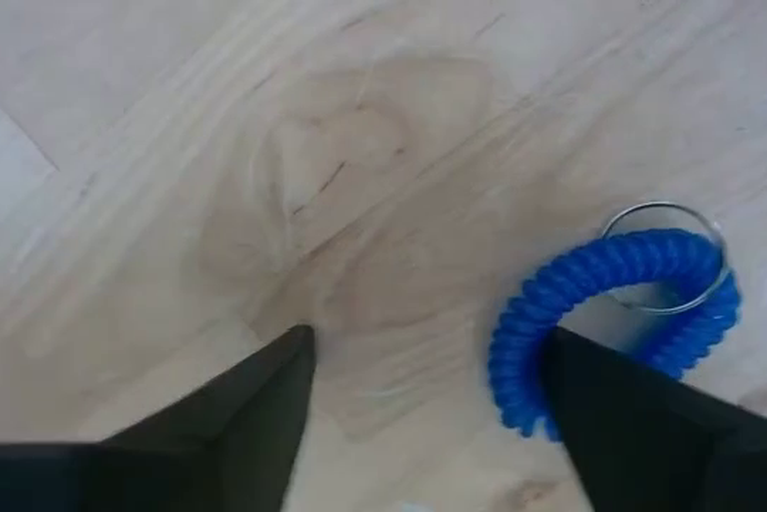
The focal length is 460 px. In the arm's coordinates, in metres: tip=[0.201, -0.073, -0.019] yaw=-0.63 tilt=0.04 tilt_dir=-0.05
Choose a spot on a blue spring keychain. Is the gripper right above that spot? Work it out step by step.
Blue spring keychain: pixel (678, 258)
Going straight down, the gripper lands at: (419, 340)
Error right in the picture ≈ 0.051 m
Error up in the picture ≈ 0.024 m
Picture right, in the arm's axes = (cos(yaw), sin(yaw)) = (cos(-0.63), sin(-0.63)) = (0.808, -0.589)
Picture up, in the arm's axes = (-sin(yaw), cos(yaw)) = (0.589, 0.808)
Move = error right · picture right + error up · picture up = 0.051 · (0.808, -0.589) + 0.024 · (0.589, 0.808) = (0.055, -0.011) m
Goal = tip + move = (0.201, -0.073) + (0.055, -0.011) = (0.256, -0.084) m
Length of the move = √(0.055² + (-0.011)²) = 0.056 m
Lined up (within 0.02 m)? 0.056 ≥ 0.02, so no
